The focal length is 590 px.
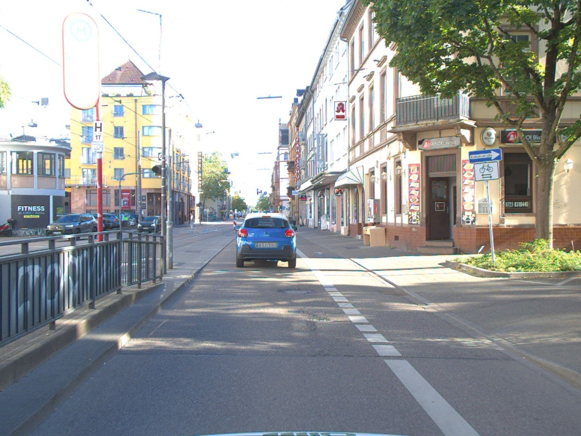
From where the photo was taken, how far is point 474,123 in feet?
64.6

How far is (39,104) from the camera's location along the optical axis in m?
21.7

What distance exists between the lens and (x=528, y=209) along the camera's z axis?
20188 mm

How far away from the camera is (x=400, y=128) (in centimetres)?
2056

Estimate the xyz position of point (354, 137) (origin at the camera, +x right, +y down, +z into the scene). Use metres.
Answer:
(3.78, -4.53, 34.68)

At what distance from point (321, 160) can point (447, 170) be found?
28.7 m

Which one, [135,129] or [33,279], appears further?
[135,129]

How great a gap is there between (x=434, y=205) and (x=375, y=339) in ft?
48.5

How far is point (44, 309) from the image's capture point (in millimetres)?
5822

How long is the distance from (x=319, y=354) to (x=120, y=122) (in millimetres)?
77523

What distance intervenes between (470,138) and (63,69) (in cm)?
1453

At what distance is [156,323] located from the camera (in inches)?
325

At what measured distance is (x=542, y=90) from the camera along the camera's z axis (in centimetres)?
1595

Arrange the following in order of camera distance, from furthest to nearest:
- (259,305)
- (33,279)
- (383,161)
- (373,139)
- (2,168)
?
(2,168)
(373,139)
(383,161)
(259,305)
(33,279)

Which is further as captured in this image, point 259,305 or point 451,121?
point 451,121

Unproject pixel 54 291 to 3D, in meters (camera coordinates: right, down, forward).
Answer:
(-2.48, 0.73, 6.11)

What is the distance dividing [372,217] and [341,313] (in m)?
17.6

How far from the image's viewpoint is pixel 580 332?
7.56 metres

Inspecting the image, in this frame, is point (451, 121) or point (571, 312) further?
point (451, 121)

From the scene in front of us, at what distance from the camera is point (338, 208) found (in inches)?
1653

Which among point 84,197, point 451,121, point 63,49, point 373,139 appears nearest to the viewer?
point 63,49

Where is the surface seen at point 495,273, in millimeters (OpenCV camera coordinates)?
(4851, 1249, 14007)

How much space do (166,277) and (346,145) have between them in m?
25.4
